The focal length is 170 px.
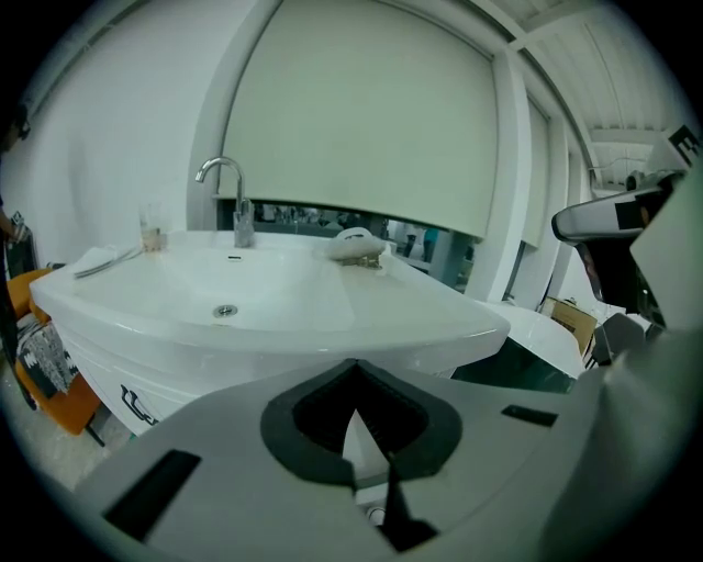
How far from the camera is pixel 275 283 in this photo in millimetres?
443

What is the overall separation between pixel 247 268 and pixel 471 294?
1310 millimetres

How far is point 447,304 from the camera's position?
260 mm

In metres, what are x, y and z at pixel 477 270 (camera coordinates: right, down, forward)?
(0.869, -0.055, 0.990)

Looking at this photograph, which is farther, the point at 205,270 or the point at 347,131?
the point at 347,131

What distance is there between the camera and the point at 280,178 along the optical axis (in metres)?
0.611

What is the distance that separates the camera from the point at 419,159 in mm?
683

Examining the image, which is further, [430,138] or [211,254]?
[430,138]

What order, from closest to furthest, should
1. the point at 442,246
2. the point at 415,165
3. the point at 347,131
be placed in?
the point at 347,131 → the point at 415,165 → the point at 442,246

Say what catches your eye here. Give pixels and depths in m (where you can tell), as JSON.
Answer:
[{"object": "drawer", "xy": [103, 378]}, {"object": "tap", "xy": [243, 225], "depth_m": 0.408}]

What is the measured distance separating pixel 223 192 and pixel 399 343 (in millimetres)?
871

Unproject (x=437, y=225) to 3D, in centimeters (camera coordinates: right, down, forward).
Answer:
(47.3, -29.3, 83.2)

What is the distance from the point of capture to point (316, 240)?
0.561 m

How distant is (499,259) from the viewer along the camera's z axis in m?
0.840

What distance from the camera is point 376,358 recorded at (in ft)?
0.440

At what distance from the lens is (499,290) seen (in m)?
0.912

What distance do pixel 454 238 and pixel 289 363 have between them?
148.2cm

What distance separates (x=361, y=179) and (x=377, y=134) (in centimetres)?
23.5
